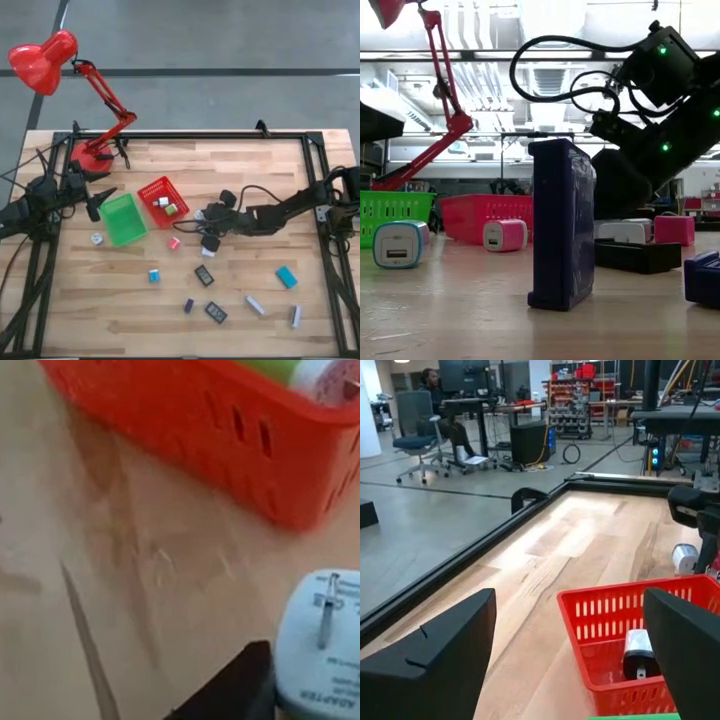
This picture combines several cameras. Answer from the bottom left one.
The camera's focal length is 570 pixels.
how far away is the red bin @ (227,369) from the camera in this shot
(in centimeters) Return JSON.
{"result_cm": 11.5}
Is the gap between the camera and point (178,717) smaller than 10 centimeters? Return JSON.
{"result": true}
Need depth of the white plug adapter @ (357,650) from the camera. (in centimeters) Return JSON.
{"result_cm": 9.6}
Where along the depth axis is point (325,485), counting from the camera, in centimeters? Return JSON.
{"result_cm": 12.8}
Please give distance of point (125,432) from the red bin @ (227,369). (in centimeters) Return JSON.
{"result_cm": 6.5}
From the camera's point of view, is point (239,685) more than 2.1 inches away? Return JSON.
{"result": true}
